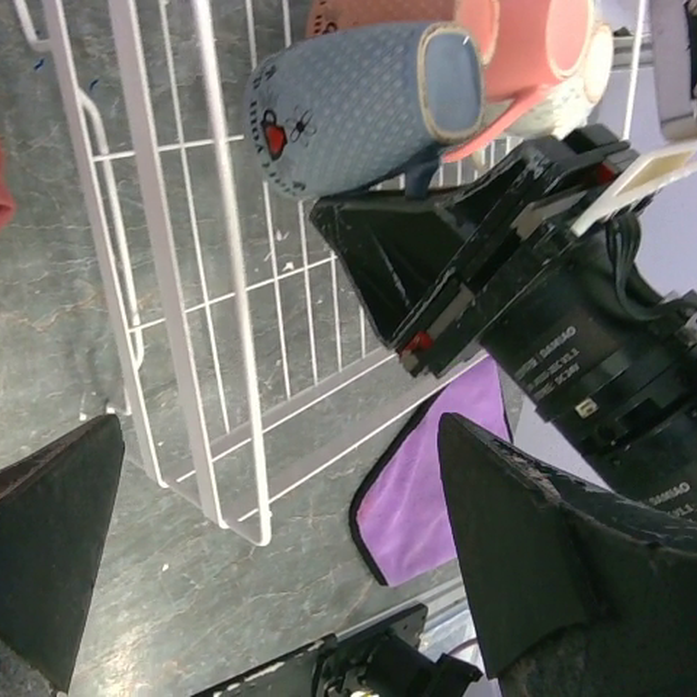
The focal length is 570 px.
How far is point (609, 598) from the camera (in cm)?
7.0
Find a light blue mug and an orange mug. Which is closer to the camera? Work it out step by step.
Light blue mug: at (359, 108), depth: about 21.1 cm
Orange mug: at (543, 39), depth: about 30.4 cm
Comparison: 21.1 < 30.4
Closer: light blue mug
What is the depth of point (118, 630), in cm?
38.3
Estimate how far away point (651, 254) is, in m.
0.737
